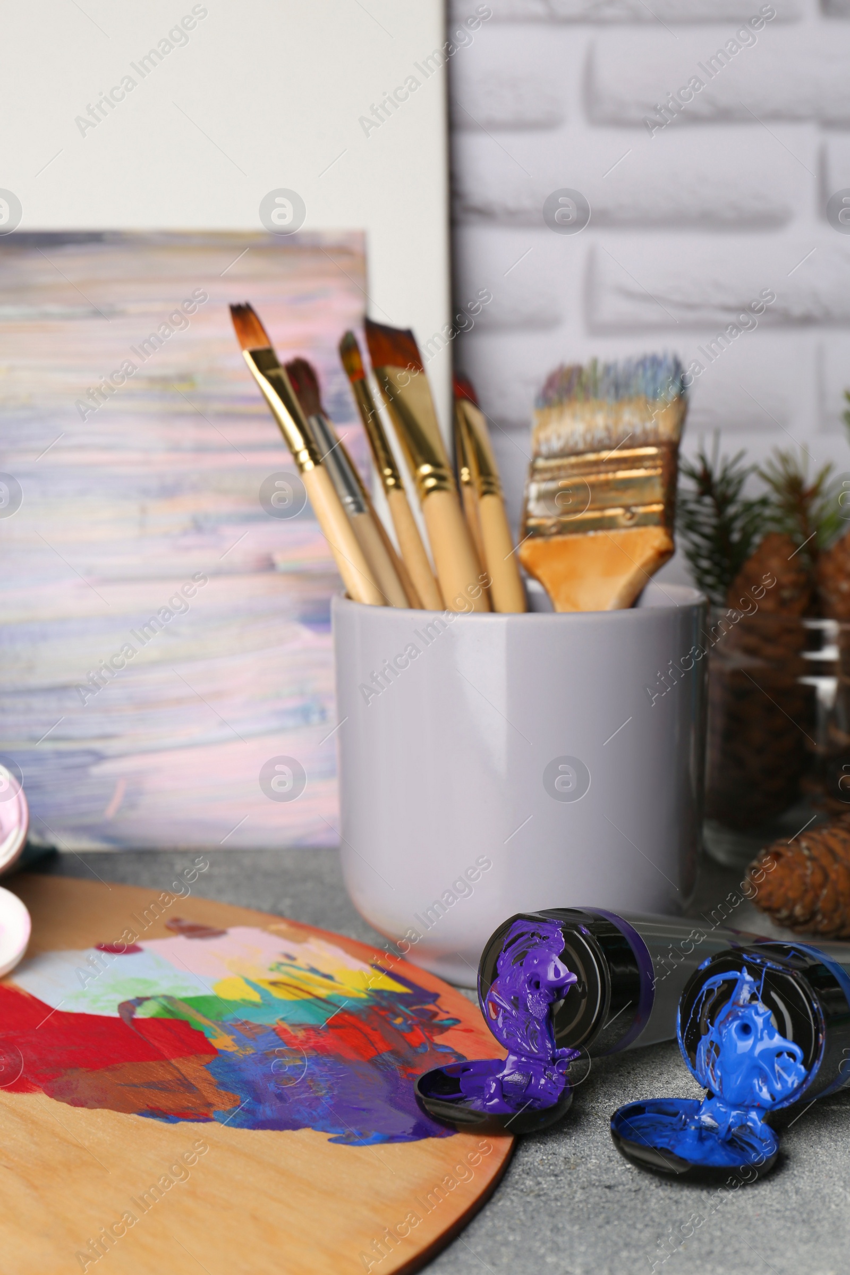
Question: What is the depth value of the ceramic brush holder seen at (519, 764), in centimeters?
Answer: 36.2 cm

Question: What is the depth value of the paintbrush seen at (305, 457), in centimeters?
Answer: 39.0 cm

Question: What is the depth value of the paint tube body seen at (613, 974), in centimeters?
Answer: 31.8 cm

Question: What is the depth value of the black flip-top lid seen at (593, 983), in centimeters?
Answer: 31.3 cm

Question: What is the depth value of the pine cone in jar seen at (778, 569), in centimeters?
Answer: 44.2 cm

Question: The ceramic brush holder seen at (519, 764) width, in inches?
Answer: 3.7 in

